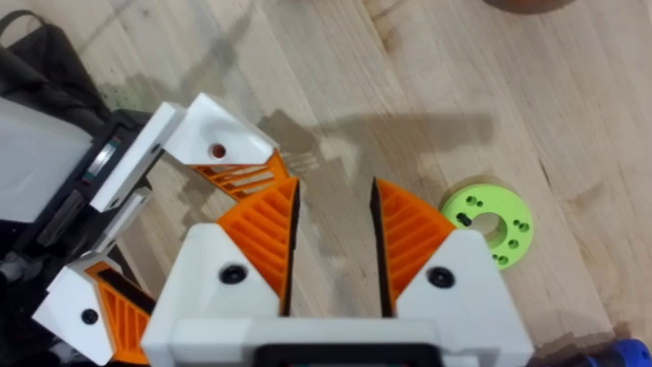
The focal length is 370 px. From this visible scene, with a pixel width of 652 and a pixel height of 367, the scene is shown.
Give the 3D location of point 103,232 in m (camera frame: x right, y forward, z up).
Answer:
(-0.151, 0.247, -0.036)

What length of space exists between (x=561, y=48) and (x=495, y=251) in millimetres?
207

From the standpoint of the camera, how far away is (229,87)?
1.281 feet

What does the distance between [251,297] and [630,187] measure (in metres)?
0.412

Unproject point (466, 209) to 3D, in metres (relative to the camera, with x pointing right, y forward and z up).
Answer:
(0.134, 0.369, -0.031)

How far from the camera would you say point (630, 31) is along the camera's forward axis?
1.155 feet

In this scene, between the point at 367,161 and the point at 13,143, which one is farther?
the point at 367,161

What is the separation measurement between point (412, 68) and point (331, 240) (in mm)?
196

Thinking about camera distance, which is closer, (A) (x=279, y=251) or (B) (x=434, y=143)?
(A) (x=279, y=251)

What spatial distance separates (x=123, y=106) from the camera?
402mm

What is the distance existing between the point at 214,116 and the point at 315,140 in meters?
0.180

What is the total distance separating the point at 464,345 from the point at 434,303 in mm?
15

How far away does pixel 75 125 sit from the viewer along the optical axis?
208 mm

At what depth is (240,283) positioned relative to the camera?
4.81 inches

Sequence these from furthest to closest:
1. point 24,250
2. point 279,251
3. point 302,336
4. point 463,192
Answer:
1. point 463,192
2. point 24,250
3. point 279,251
4. point 302,336

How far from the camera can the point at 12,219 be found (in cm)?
19.7

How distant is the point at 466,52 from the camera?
36.7 cm

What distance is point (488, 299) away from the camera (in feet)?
0.390

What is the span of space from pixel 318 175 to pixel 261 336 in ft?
0.970

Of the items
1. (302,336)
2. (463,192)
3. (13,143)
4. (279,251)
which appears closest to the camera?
(302,336)

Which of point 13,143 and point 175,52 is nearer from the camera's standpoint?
point 13,143

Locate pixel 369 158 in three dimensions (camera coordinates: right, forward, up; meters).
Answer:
(0.040, 0.388, 0.021)

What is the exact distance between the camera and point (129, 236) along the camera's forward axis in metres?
0.426
